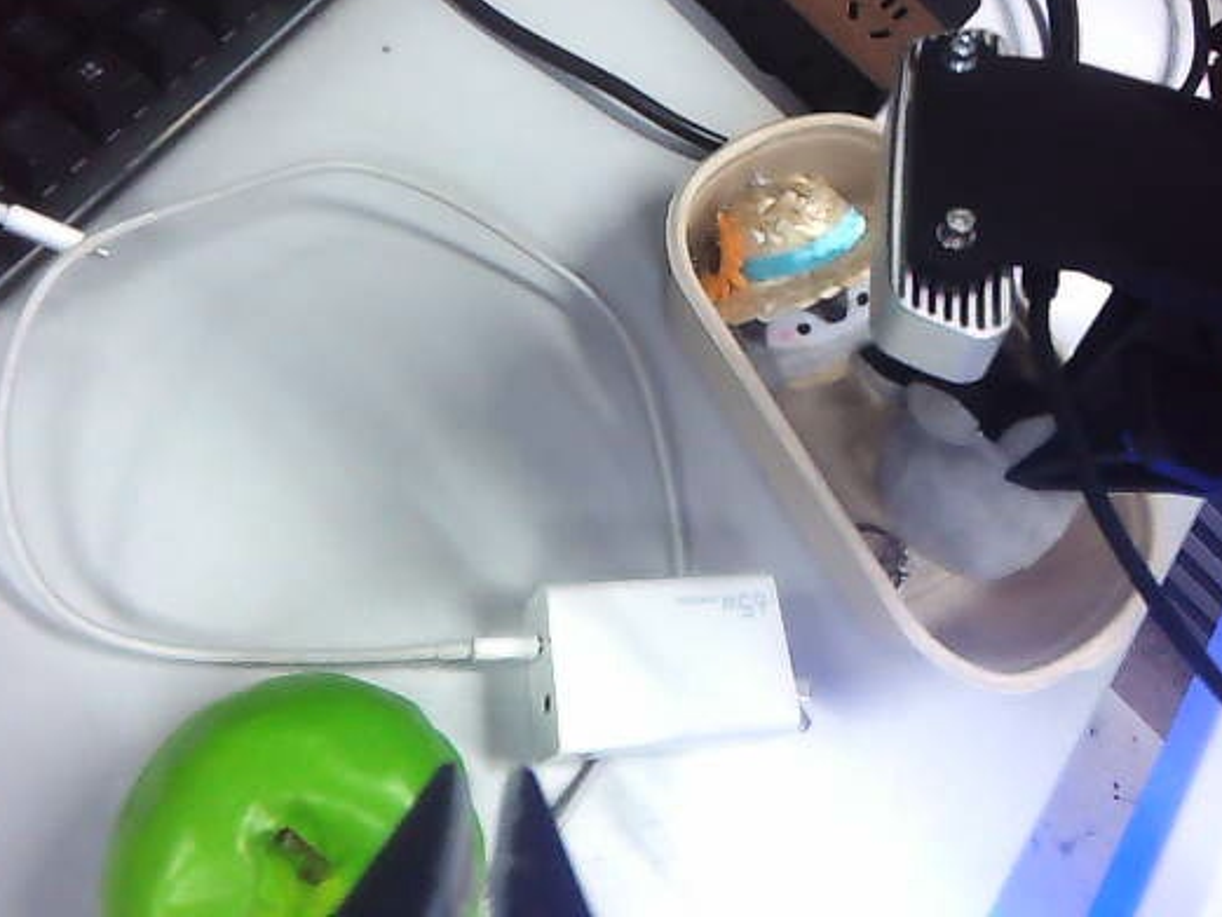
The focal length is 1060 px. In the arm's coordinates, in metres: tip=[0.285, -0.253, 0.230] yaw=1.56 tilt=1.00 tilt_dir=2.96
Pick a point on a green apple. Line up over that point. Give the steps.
Green apple: pixel (270, 800)
Going straight down, the gripper lands at: (344, 857)
Gap right in the image ≈ -0.020 m
Gap up in the image ≈ 0.007 m
Image right, in the arm's axes = (cos(yaw), sin(yaw)) = (cos(1.56), sin(1.56)) = (0.011, 1.000)
Image up, in the arm's axes = (-sin(yaw), cos(yaw)) = (-1.000, 0.011)
Move = gap right · image right + gap up · image up = -0.020 · (0.011, 1.000) + 0.007 · (-1.000, 0.011) = (-0.007, -0.020) m
New position = tip + move = (0.285, -0.253) + (-0.007, -0.020) = (0.278, -0.273) m
Distance to move = √((-0.007)² + (-0.020)²) = 0.021 m
Already lined up (within 0.02 m)? 0.021 ≥ 0.02, so no
